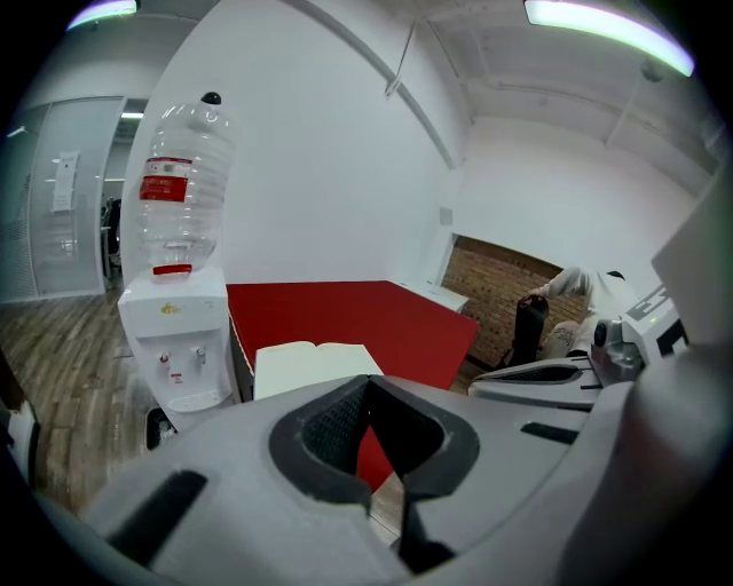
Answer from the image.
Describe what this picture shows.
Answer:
A wide-angle view from a robot gripper shows an open book with blank pages by a red surface, a water dispenser with a large bottle, white walls, and a person near a brick wall on the right.
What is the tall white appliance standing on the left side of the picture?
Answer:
A water dispenser
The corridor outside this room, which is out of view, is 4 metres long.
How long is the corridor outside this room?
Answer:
The corridor is 4 metres long.
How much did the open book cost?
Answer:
Can't tell from the photo
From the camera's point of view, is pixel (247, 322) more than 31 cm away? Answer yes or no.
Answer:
Yes
